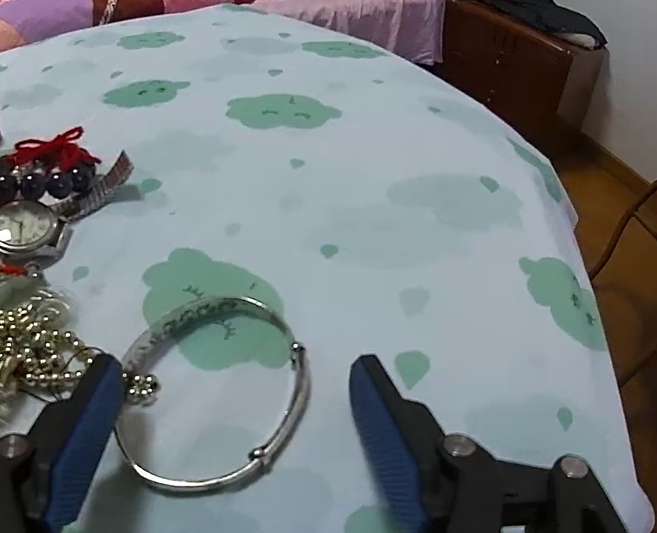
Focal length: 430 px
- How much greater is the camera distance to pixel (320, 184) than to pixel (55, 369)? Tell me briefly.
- In this image, pixel (320, 184) is behind pixel (55, 369) by roughly 0.081 meters.
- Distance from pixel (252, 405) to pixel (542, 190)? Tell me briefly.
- The direct distance between pixel (542, 190) and pixel (252, 405) works out to 0.191 meters.
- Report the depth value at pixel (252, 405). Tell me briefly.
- From where the picture was taken, pixel (252, 405) is about 0.123 meters away.
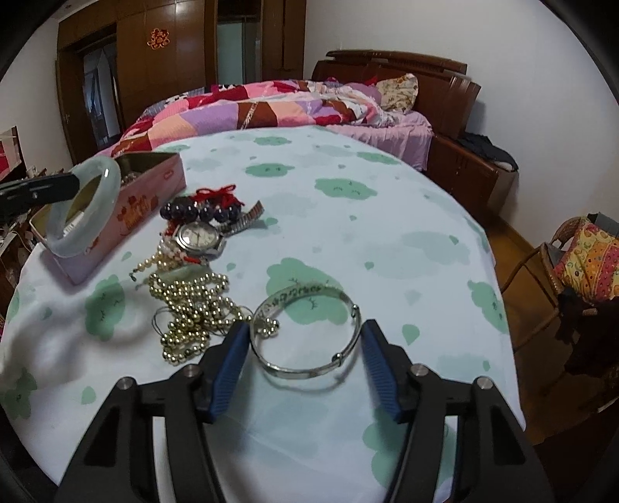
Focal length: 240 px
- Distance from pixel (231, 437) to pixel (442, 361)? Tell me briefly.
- The direct distance between pixel (442, 361) and pixel (231, 437) works out to 0.120 meters.
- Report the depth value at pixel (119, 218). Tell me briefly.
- From where the picture was taken, pixel (119, 218) is about 0.184 meters away.
